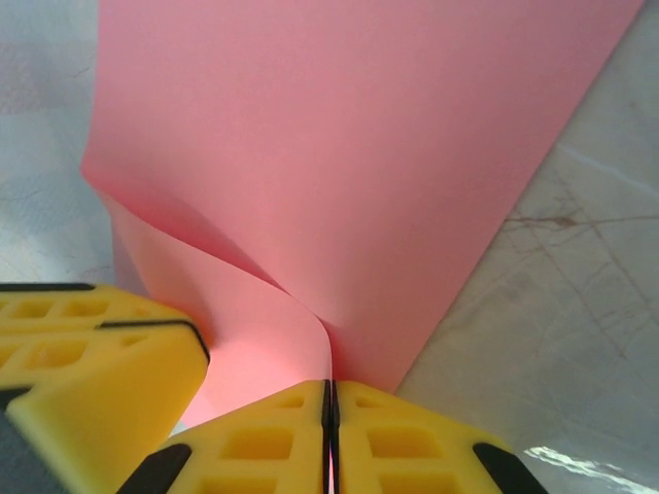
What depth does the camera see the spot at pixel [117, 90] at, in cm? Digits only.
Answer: 10
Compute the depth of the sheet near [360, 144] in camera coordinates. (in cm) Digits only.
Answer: 7
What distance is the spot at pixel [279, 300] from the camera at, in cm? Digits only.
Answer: 9
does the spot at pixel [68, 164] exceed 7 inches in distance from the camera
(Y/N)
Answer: N.
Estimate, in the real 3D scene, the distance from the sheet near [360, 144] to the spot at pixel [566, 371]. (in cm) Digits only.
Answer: 5
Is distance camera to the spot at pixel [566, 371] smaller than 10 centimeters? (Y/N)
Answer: Y.
